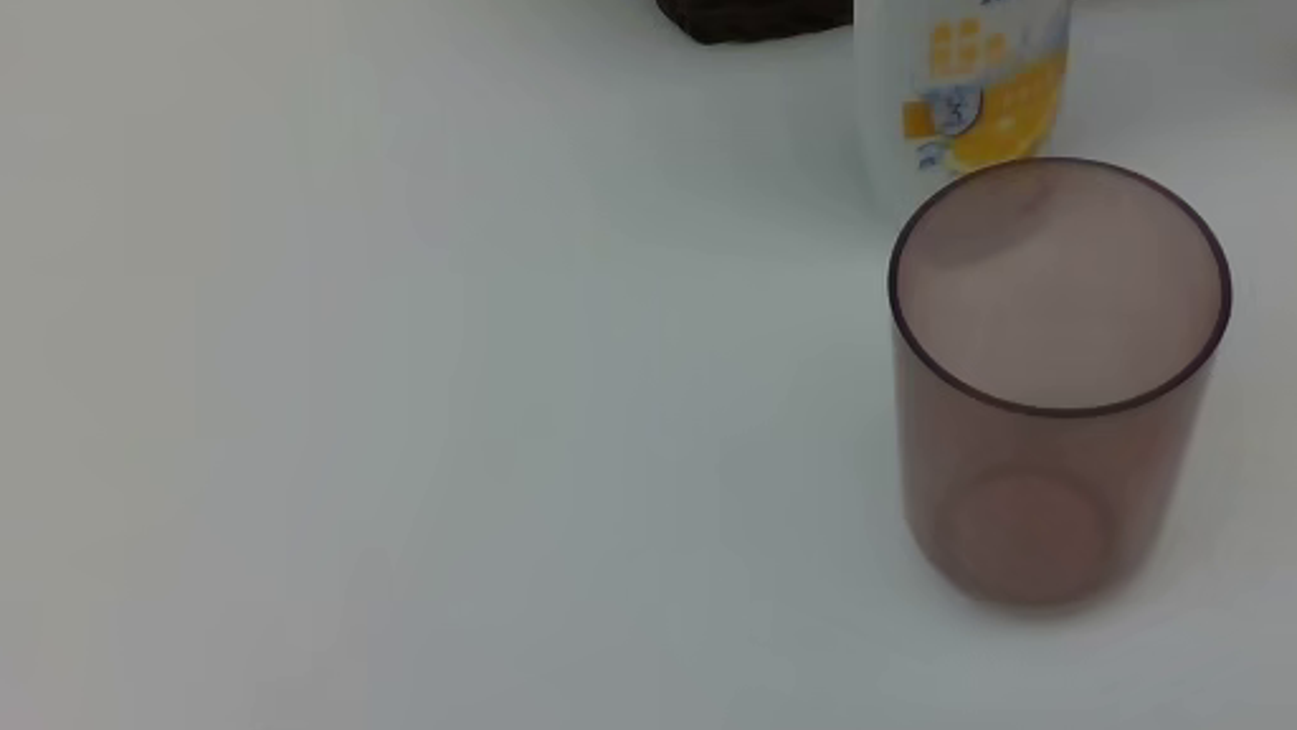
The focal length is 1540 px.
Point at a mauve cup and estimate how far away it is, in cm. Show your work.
Position in the image: (1052, 378)
Edges: (1060, 158), (1060, 609)
Apparent size = 609 − 158 = 451 px
True size ≈ 11.0 cm
Depth = focal length × true size / apparent size = 1540 × 11.0 / 451 = 37.6 cm
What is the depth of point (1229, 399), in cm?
42.4
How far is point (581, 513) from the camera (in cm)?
41.3
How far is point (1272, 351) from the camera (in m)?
0.433
